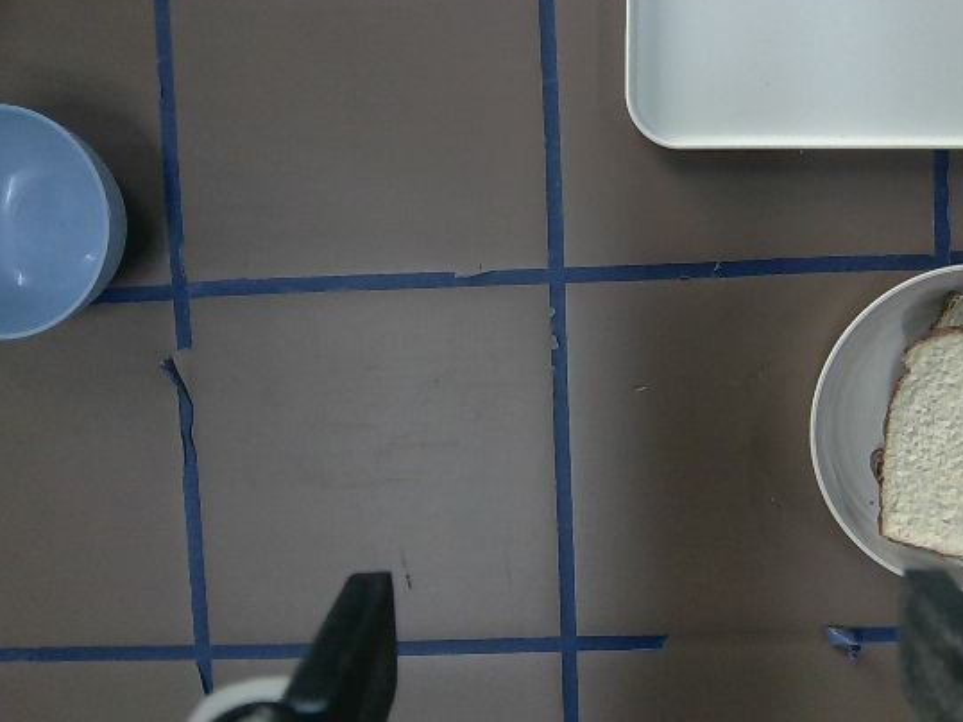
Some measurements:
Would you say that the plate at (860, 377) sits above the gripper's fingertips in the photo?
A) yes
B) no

A)

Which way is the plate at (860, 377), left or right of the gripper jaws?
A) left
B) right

B)

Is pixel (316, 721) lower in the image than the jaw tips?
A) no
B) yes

B)

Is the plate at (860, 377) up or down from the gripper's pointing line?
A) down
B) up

A)

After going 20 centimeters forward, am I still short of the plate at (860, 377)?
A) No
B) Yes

B)

